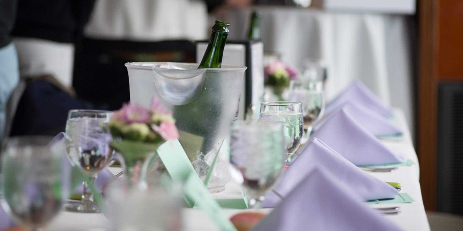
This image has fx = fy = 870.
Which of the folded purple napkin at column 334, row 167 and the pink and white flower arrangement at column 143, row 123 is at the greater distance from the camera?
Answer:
folded purple napkin
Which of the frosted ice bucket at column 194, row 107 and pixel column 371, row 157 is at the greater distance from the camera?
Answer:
pixel column 371, row 157
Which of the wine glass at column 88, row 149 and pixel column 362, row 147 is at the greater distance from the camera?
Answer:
pixel column 362, row 147
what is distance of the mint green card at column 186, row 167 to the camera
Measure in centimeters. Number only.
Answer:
135.0
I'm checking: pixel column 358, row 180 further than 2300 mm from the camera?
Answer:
No.
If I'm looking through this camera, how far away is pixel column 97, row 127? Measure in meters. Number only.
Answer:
1.287
